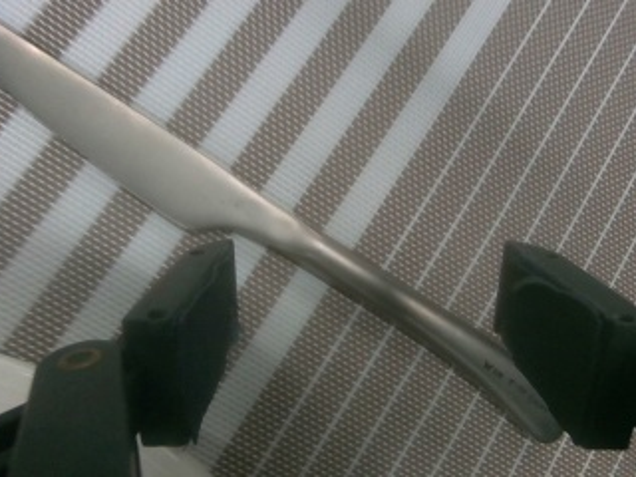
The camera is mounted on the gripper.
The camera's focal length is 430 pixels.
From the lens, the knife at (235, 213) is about 138 mm away.
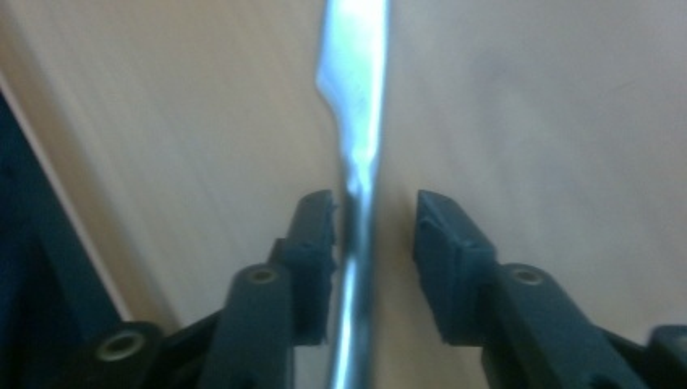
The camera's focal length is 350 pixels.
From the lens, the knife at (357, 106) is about 120 mm away.
